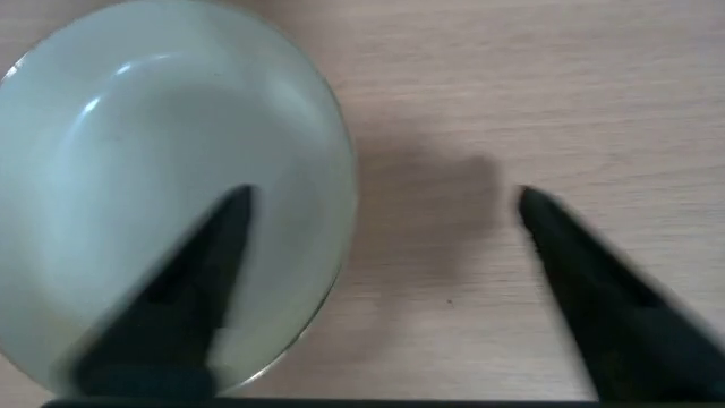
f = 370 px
**Give me the range from the camera to the point at (107, 161). In millimeters, please.**
171 millimetres, roughly.

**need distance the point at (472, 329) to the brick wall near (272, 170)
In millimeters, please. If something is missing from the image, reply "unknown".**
unknown

**Locate the smaller shallow cream bowl and estimate the distance from the camera (millimeters). If something is missing from the image, reply "unknown".**
(159, 194), 171 millimetres

